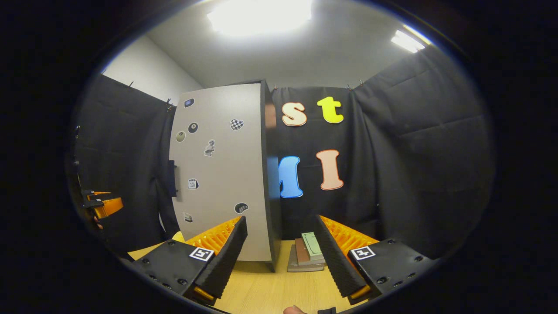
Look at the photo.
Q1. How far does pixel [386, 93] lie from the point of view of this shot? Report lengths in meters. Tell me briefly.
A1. The camera sees pixel [386, 93] at a depth of 0.587 m.

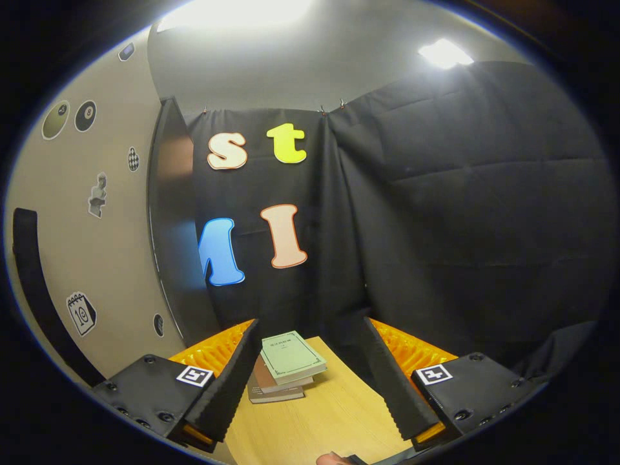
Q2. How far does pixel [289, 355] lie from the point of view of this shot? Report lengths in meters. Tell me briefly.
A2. The camera sees pixel [289, 355] at a depth of 0.538 m.

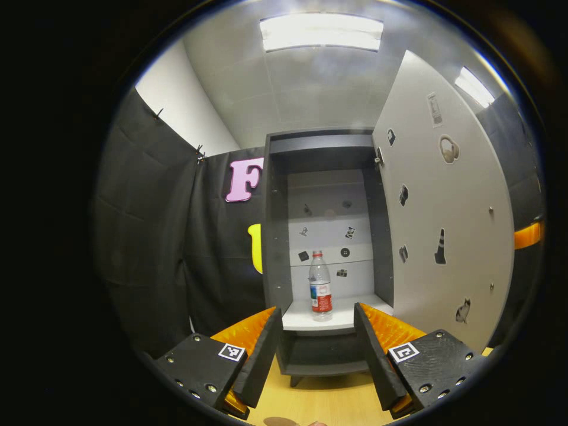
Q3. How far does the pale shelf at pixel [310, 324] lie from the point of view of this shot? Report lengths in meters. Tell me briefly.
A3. The camera sees the pale shelf at pixel [310, 324] at a depth of 0.440 m.

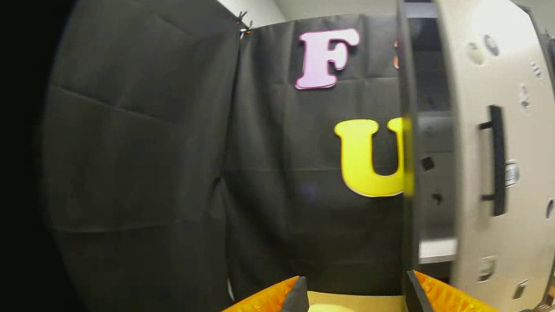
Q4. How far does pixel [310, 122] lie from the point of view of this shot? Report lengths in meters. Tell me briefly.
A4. The camera sees pixel [310, 122] at a depth of 1.058 m.

